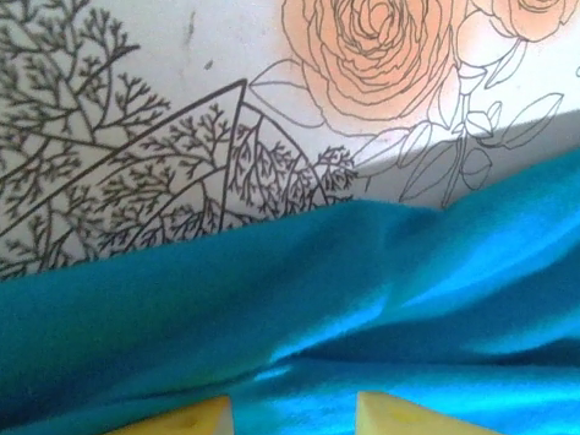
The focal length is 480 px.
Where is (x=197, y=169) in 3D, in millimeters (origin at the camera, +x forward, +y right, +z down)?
(81, -16, -8)

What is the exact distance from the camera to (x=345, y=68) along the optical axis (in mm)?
88

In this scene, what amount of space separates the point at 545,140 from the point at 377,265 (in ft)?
0.190

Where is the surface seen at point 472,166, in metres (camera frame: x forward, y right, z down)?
(0.108, 0.041, -0.011)

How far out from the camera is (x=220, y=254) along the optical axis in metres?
0.083

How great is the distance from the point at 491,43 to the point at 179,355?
88mm

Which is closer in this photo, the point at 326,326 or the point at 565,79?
the point at 326,326

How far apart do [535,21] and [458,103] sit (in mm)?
25

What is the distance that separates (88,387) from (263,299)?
33mm

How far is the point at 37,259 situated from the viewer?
0.073 metres

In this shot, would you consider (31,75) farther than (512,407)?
No

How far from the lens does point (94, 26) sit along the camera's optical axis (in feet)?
0.225

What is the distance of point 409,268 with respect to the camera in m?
0.095

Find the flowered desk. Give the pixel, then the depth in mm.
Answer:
[136, 22], 71 mm

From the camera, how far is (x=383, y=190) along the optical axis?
0.099 m

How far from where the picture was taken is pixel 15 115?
0.220 feet

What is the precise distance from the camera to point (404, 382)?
0.097m

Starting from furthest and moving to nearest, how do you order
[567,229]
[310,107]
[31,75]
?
1. [567,229]
2. [310,107]
3. [31,75]
